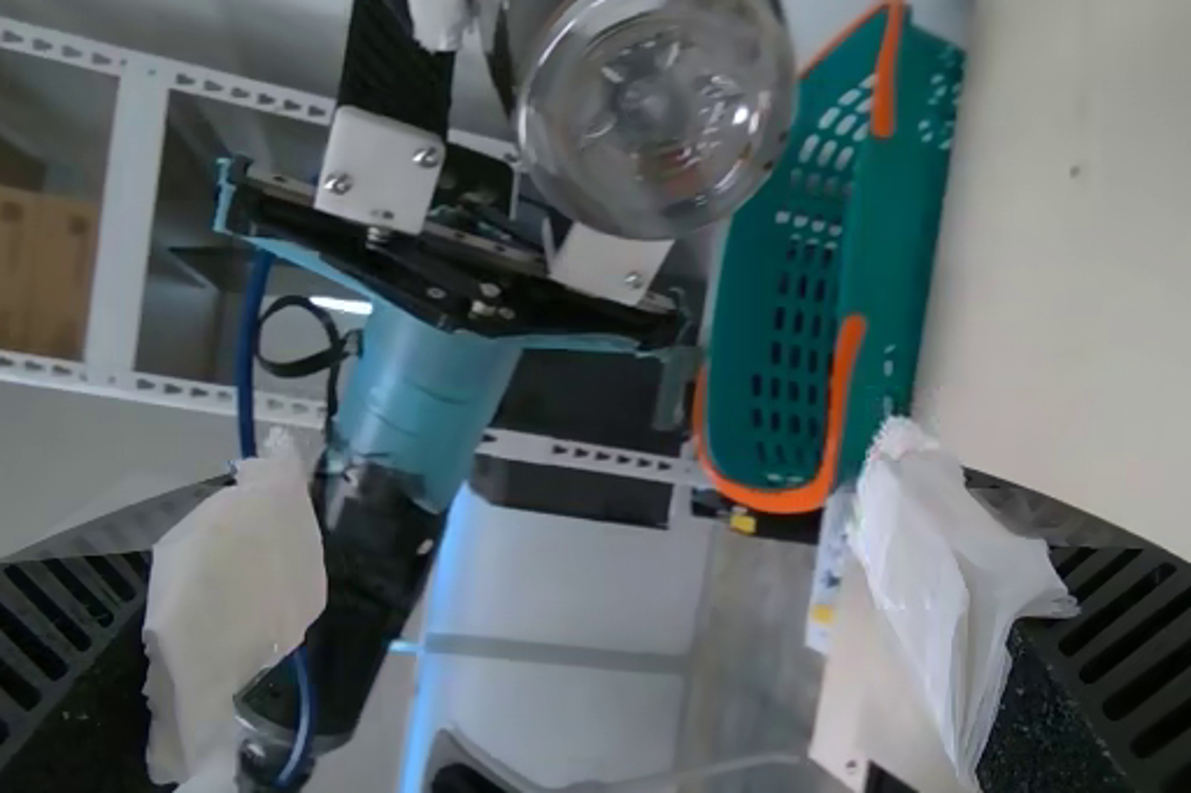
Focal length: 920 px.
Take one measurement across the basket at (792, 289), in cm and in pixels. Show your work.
Real size ≈ 38.7 cm
Edge pixels: (782, 512), (866, 12)
Size in the image = √((866 - 782)² + (512 - 12)²) = 507 px
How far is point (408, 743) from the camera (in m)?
2.431
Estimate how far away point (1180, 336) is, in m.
0.429
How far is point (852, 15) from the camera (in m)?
0.898
